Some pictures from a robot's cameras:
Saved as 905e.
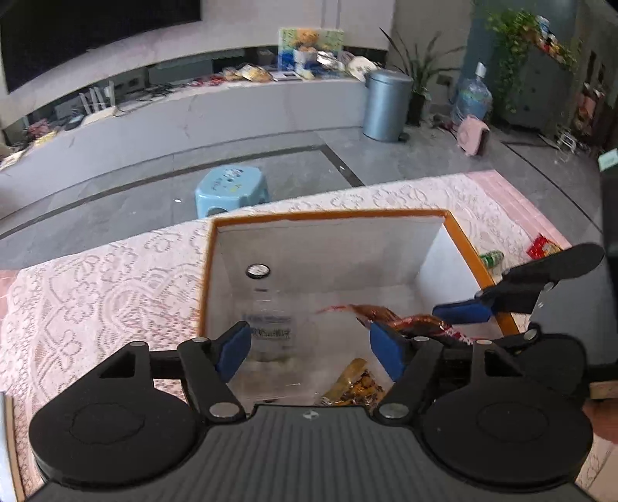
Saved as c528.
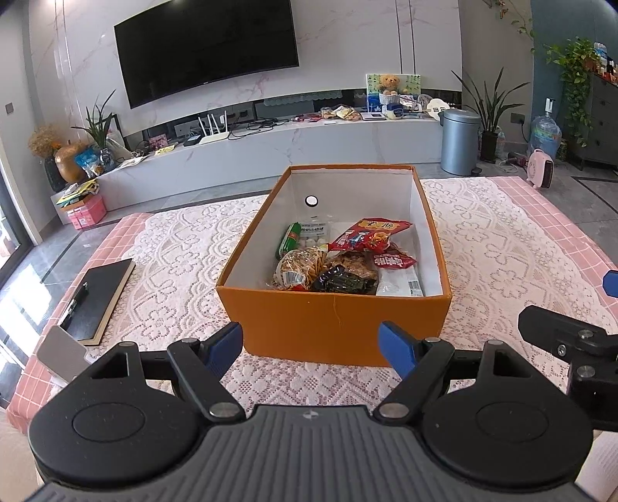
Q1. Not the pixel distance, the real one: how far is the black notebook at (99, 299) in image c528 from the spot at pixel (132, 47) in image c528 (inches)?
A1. Roughly 74.0 inches in a straight line.

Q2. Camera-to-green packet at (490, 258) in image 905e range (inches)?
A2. Close to 13.5 inches.

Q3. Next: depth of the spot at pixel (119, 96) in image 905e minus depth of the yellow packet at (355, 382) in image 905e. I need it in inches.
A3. Around 36.1 inches deeper.

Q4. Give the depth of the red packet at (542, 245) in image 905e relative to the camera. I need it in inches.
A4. Approximately 14.5 inches.

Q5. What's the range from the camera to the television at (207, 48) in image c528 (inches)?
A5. 54.0 inches, roughly.

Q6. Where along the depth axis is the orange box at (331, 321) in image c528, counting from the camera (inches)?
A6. Close to 10.1 inches.

